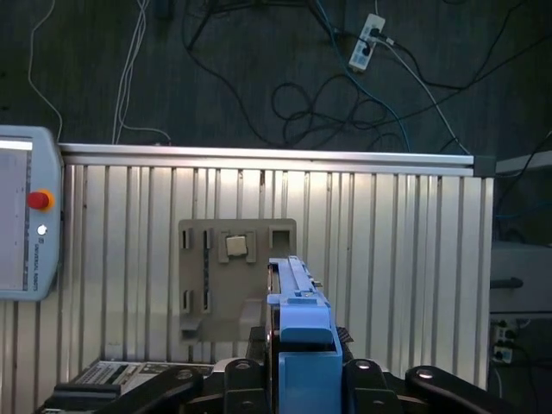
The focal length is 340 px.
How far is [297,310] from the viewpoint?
0.402 feet

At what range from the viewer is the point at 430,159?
61.2 centimetres

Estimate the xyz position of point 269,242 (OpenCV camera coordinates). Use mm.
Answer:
(-9, 54, 600)

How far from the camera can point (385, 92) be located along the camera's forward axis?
1.451 meters

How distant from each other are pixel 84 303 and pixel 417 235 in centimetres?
61.2

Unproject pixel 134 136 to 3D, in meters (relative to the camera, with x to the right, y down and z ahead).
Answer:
(-0.596, -0.320, 1.442)

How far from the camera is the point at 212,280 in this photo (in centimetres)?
60.3

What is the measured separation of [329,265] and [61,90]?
1450mm

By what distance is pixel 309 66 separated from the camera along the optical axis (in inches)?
56.98

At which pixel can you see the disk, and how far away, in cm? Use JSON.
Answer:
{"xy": [291, 281], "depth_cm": 16.4}

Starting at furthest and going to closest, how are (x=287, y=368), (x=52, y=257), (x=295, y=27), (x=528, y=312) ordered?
1. (x=295, y=27)
2. (x=528, y=312)
3. (x=52, y=257)
4. (x=287, y=368)

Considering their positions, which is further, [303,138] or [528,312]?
[303,138]

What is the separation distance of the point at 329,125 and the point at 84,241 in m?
1.101

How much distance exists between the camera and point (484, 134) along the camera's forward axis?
1.451 m

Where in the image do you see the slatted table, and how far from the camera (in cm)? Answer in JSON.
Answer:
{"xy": [388, 249], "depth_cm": 61.3}

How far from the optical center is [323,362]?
0.112 metres

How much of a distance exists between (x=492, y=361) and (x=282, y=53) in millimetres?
1587

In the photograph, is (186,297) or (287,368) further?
(186,297)

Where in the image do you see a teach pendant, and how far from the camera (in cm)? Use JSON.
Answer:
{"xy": [27, 225], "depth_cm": 57.0}

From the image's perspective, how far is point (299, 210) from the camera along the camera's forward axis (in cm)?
61.3
